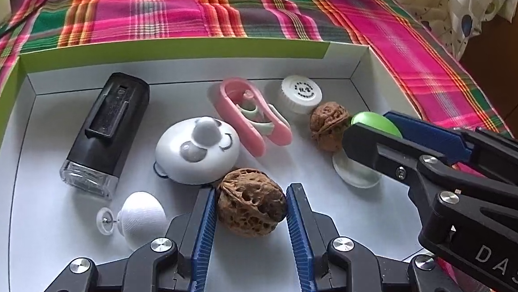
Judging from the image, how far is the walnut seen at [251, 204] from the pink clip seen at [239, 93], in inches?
2.8
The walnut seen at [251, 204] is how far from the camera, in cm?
10.5
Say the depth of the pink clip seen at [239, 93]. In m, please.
0.155
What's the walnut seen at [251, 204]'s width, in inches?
1.2
